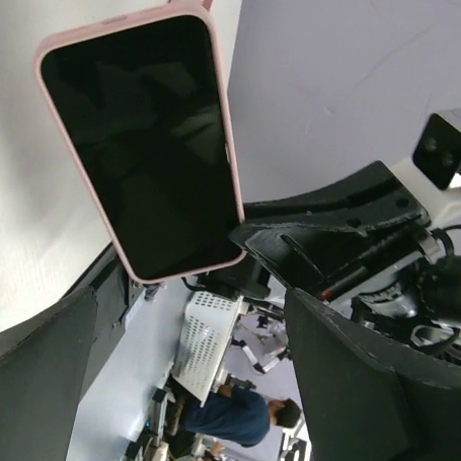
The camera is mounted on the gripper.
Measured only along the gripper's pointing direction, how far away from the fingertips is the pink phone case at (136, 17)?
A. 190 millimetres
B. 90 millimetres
B.
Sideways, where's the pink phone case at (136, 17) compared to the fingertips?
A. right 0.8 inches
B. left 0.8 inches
B.
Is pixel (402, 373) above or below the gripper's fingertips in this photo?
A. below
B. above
A.
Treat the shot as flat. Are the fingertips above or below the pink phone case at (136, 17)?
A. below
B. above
A.
